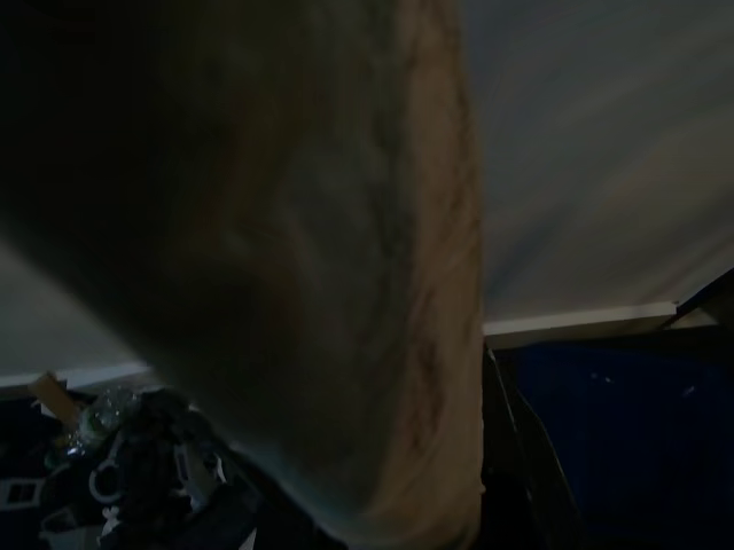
The spot at (371, 515) vs the spot at (99, 418), which is nearer the lens?
=> the spot at (371, 515)
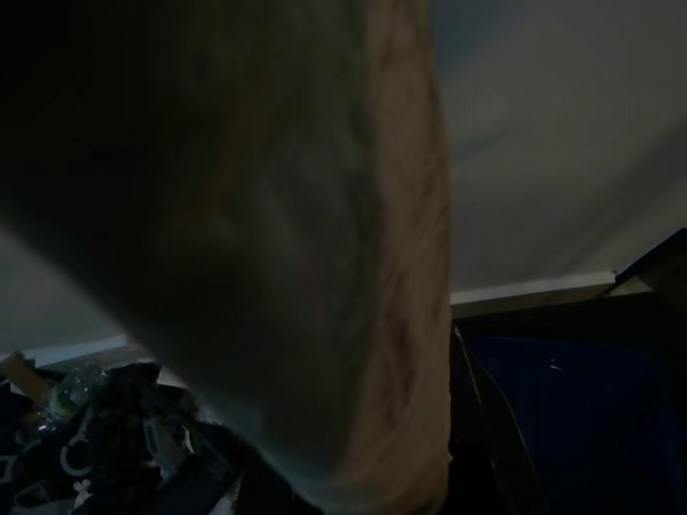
The spot at (127, 498) vs the spot at (626, 179), which is nearer the lens?
=> the spot at (626, 179)
